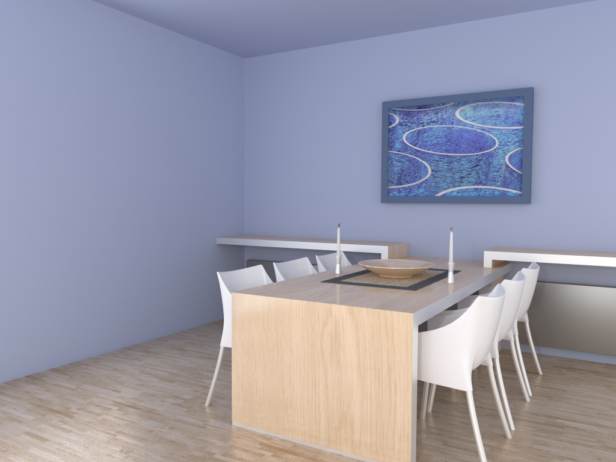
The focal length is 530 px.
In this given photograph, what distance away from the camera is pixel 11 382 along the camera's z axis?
11.5 ft

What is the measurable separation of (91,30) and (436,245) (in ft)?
10.7

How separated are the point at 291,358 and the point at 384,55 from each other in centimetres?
318

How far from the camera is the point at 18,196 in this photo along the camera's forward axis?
3.56m

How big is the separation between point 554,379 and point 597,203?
1361mm

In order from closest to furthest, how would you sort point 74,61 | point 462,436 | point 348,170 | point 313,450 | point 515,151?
1. point 313,450
2. point 462,436
3. point 74,61
4. point 515,151
5. point 348,170

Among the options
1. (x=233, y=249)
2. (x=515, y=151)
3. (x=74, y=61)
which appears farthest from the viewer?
(x=233, y=249)

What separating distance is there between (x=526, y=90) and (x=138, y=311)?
11.8ft

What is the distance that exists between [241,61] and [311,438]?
13.5 feet

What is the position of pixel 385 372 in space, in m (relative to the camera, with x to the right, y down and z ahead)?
(0.35, 0.64, 2.39)

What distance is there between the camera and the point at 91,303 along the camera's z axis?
4075 mm

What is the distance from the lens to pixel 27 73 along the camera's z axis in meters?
3.59

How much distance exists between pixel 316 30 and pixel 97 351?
3229 mm

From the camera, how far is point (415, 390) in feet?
7.79

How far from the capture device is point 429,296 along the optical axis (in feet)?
8.94

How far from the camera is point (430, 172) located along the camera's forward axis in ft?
15.0

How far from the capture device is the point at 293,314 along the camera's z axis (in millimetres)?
2633

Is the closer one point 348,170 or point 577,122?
point 577,122

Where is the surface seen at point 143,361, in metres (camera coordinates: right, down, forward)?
(-1.23, 0.98, 4.00)

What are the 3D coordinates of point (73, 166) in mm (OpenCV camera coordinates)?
(-1720, -473, 3905)

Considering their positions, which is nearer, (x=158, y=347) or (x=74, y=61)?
(x=74, y=61)

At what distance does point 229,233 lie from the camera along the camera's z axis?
5480mm

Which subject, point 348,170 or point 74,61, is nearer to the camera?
point 74,61
